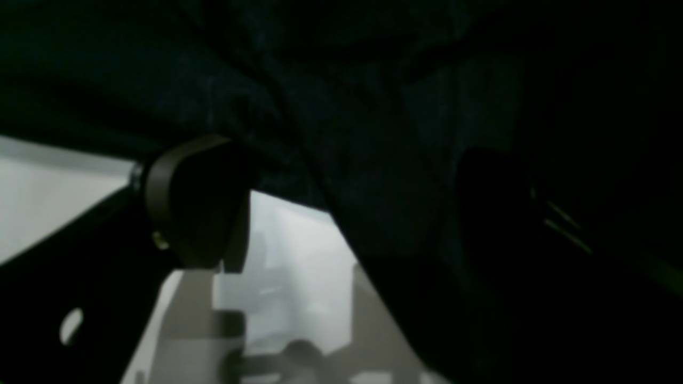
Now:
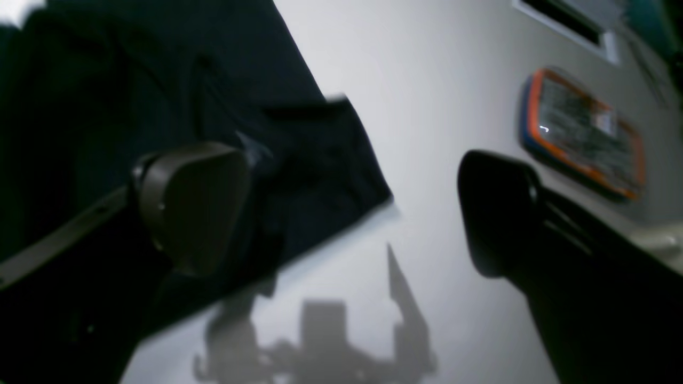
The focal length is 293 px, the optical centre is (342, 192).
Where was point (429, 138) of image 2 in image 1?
out of view
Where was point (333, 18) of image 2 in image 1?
out of view
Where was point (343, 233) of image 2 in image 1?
out of view
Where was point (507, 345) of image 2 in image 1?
out of view
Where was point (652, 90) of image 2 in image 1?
out of view
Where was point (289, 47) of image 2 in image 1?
out of view
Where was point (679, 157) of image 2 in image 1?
out of view
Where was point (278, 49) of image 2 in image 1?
out of view
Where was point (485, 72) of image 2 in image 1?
out of view
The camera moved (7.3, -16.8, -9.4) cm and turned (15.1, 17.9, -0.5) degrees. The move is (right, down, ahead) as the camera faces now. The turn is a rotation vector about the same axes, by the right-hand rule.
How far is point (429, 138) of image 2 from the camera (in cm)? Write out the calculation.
In image 1: out of view, so can't triangulate
Estimated depth ≈ 36.6 cm
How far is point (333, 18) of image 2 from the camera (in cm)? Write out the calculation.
In image 1: out of view, so can't triangulate
Estimated depth ≈ 37.1 cm
